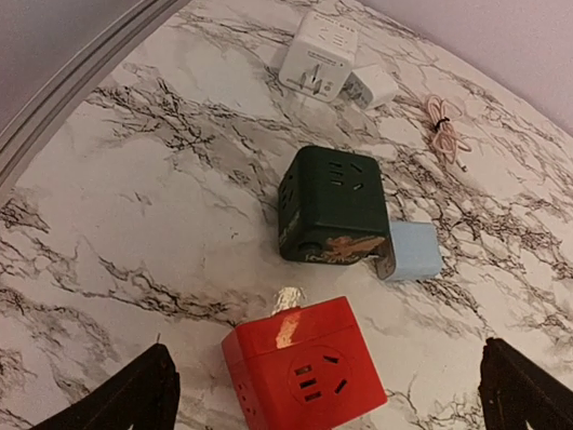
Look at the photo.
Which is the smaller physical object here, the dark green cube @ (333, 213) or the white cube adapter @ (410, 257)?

The white cube adapter

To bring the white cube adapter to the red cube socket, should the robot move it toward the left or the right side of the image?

Left

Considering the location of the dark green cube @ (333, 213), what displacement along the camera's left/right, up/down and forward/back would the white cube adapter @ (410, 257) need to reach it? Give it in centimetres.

Left: 5.4 cm, then up: 3.5 cm, then back: 4.1 cm

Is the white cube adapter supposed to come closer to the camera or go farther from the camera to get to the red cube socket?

Closer

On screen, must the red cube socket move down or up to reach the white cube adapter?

Up

